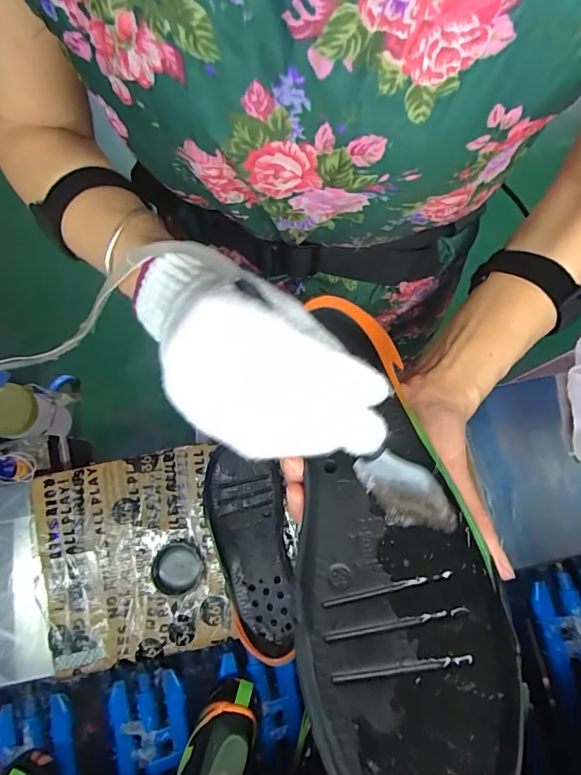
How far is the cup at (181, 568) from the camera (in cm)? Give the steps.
Edge pixels: (177, 542), (177, 596)
Physical span ≈ 6.7 cm
Span in the image = 596 - 542 = 54 px
Focal length ≈ 440 px
Depth = focal length × physical span / span in the image = 440 × 6.7 / 54 = 54.6 cm
